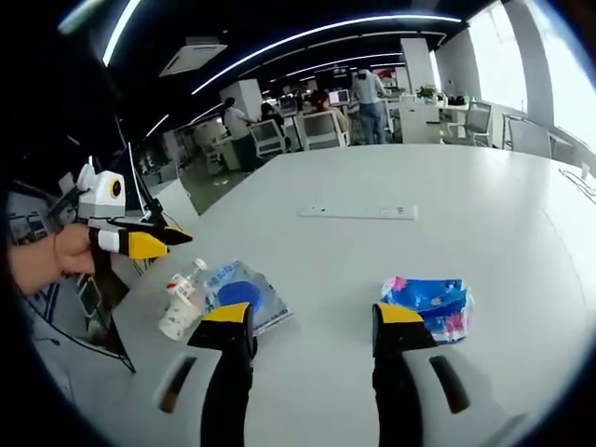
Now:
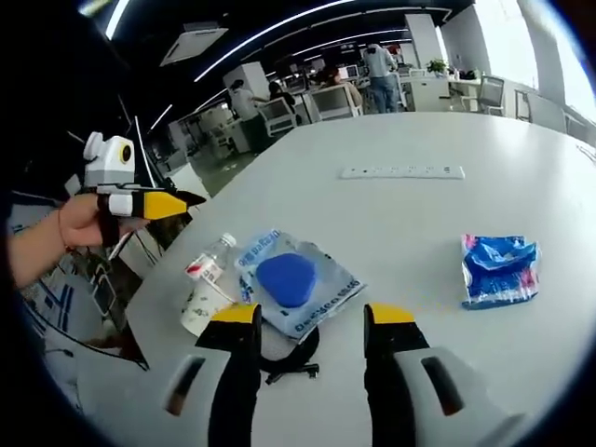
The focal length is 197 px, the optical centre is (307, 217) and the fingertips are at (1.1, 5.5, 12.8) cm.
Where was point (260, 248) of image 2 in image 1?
[223, 274]
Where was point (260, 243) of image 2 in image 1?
[224, 270]
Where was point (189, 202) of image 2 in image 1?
[170, 240]
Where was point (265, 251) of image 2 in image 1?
[227, 277]
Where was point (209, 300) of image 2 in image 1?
[181, 311]
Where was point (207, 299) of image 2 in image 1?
[179, 310]
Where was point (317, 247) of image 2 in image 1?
[265, 278]
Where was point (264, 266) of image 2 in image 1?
[224, 289]
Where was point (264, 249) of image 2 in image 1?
[227, 275]
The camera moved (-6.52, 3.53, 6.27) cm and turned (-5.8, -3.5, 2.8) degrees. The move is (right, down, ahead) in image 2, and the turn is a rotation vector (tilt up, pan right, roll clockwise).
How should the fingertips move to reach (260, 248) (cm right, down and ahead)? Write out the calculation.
Same point in image 1: (223, 274)
Lens distortion: too large to triangulate
Estimated depth: about 33.4 cm
Right of the camera: about -8.3 cm
Down from the camera: about 5.4 cm
From the fingertips = (right, down, depth) - fingertips = (-8.3, 5.4, 33.4) - (1.1, 5.5, 12.8) = (-9.4, -0.1, 20.6) cm
Would closing now pinch that exact spot? no
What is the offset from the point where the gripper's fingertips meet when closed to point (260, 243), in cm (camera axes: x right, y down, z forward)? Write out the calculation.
Same point in image 1: (224, 270)
Lens distortion: too large to triangulate
Estimated depth: about 33.8 cm
Right of the camera: about -8.4 cm
Down from the camera: about 4.7 cm
From the fingertips = (right, down, depth) - fingertips = (-8.4, 4.7, 33.8) - (1.1, 5.5, 12.8) = (-9.5, -0.8, 21.0) cm
Would closing now pinch that exact spot? no
